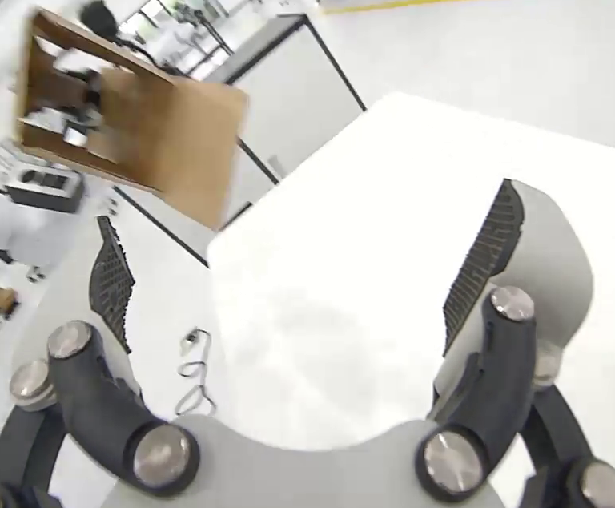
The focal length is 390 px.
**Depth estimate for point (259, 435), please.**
About 0.508 meters

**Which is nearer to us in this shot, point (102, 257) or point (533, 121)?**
Point (102, 257)

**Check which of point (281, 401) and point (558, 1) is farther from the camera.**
Point (558, 1)

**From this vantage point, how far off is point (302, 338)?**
About 0.568 meters

